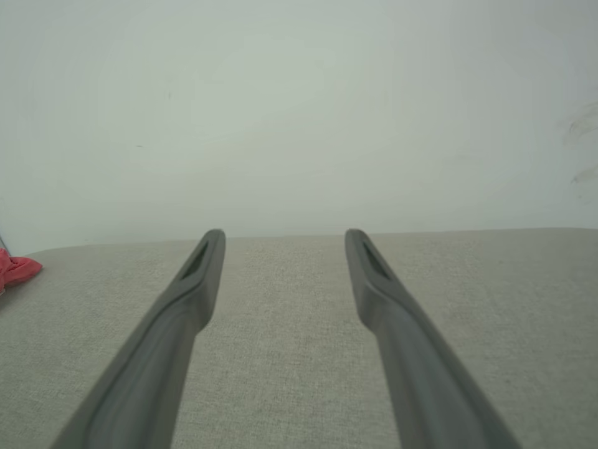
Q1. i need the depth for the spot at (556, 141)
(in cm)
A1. About 52.0 centimetres

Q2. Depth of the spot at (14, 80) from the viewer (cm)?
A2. About 64.4 centimetres

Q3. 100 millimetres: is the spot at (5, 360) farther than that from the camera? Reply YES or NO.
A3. YES

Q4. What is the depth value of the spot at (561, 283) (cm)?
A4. About 31.6 centimetres

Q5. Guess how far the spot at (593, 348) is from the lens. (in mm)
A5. About 243 millimetres

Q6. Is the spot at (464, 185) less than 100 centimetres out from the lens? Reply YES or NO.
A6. YES

